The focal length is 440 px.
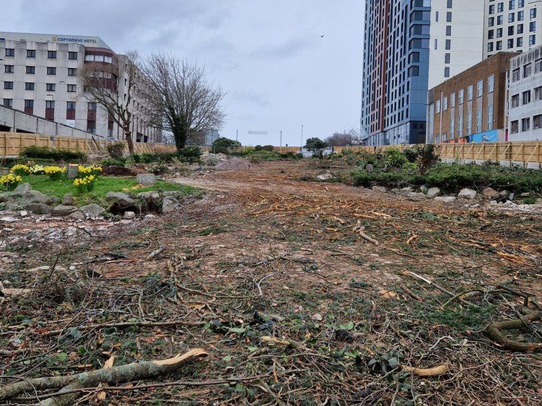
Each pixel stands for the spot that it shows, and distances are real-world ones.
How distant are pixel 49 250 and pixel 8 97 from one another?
228 feet

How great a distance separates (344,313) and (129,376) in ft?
5.71

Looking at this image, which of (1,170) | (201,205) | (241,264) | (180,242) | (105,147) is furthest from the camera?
(105,147)

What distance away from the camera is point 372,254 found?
18.4 ft

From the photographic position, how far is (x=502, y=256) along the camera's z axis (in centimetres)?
568

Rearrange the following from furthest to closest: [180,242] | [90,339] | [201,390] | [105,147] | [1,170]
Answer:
[105,147] → [1,170] → [180,242] → [90,339] → [201,390]

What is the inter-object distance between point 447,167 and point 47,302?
17208 mm

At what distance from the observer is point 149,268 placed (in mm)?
4922

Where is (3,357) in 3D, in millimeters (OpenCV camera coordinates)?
(-1675, 969, 2754)

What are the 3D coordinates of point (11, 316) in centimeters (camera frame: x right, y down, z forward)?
(-199, 88, 338)

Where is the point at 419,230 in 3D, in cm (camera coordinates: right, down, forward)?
(236, 44, 709)

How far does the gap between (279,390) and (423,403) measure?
0.78 m

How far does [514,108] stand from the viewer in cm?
4731

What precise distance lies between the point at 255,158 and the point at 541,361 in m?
41.3

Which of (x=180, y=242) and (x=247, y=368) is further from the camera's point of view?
(x=180, y=242)

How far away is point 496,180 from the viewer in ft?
43.1

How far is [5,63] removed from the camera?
6296cm

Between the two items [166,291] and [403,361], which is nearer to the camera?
[403,361]

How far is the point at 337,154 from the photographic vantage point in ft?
144

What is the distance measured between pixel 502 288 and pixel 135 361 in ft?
10.6

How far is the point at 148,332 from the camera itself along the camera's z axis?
3.14 m

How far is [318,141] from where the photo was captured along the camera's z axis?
5194cm

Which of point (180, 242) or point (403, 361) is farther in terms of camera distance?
point (180, 242)
